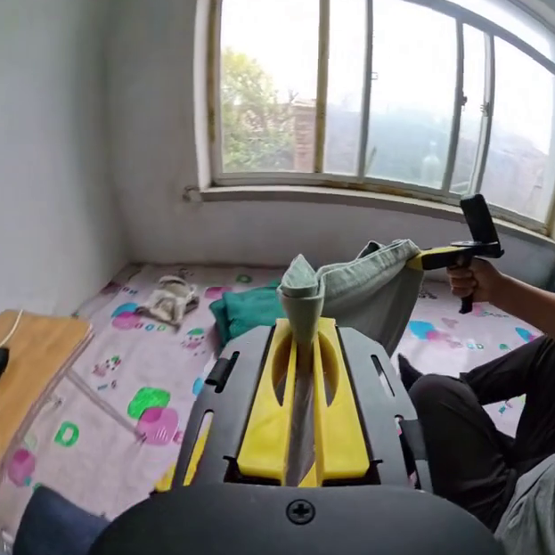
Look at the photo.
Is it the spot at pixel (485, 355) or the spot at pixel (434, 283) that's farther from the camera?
the spot at pixel (434, 283)
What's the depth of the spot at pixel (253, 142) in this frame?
5.5ft
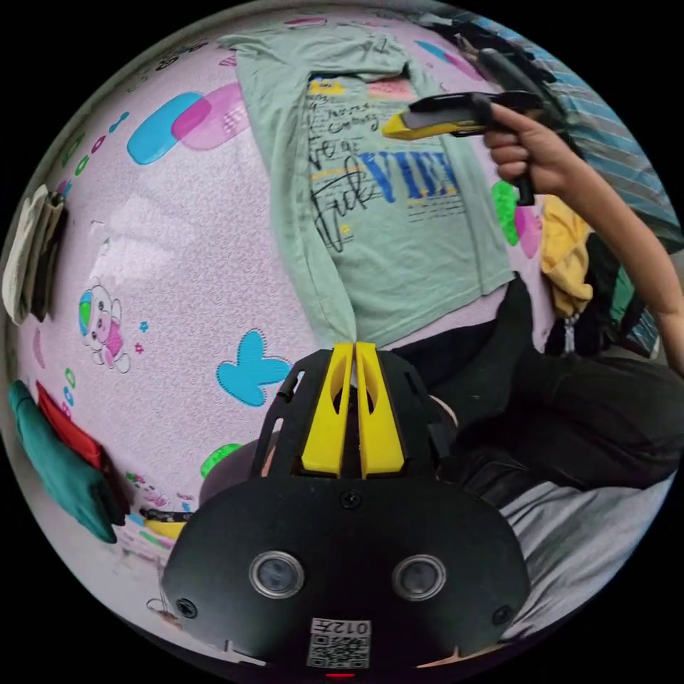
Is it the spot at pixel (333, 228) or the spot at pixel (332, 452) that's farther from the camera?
the spot at pixel (333, 228)
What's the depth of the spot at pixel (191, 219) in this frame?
0.6ft
